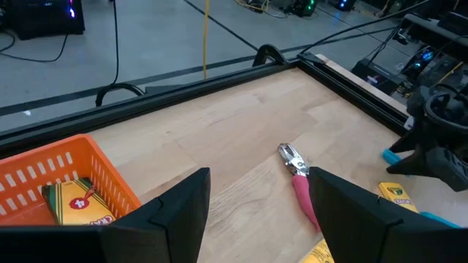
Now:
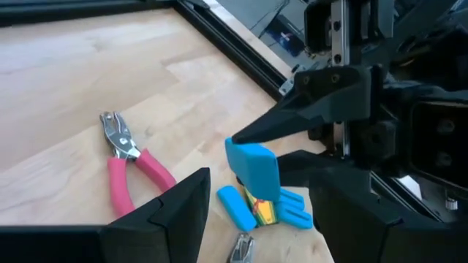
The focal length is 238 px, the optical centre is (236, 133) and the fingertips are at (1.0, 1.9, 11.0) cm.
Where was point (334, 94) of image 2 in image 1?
out of view
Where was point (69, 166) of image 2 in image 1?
[269, 180]
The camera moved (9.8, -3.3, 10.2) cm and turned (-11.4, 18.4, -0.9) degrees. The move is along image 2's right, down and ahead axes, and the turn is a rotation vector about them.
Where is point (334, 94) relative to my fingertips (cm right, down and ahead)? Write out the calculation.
Same point in image 1: out of view, so can't triangulate
Depth by eye ~ 13.6 cm
Right of the camera = (x - centre x) * depth / focal length = (334 - 236) * 13.6 / 238 = 5.6 cm
Down from the camera = (y - centre y) * depth / focal length = (94 - 133) * 13.6 / 238 = -2.2 cm
From the fingertips = (right, down, depth) - fingertips = (5.6, -2.2, 13.6) - (1.0, 1.9, 11.0) = (4.6, -4.1, 2.6) cm
Would the fingertips close on that exact spot? no
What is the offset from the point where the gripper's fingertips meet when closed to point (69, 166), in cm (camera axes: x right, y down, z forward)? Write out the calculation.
Same point in image 1: (269, 180)
Lens distortion: small
Without the rotation = (269, 180) rotated by (11.4, -18.4, 0.9) degrees = (191, 132)
Shift in x = 191 - 69 = 122 px
Pixels from centre = 191 - 236 = -45 px
Depth = (focal length * move right - pixels from centre * move ahead) / shift = (238 * 9.8 - (-45) * 10.2) / 122 = (2332.4 - (-459)) / 122 = 2791.4 / 122 = 22.9 cm
Right of the camera = (x - centre x) * depth / focal length = (69 - 236) * 22.9 / 238 = -16.1 cm
Down from the camera = (y - centre y) * depth / focal length = (166 - 133) * 22.9 / 238 = 3.2 cm
From the fingertips = (right, down, depth) - fingertips = (-16.1, 3.2, 22.9) - (1.0, 1.9, 11.0) = (-17.1, 1.3, 11.9) cm
Would the fingertips close on that exact spot? no
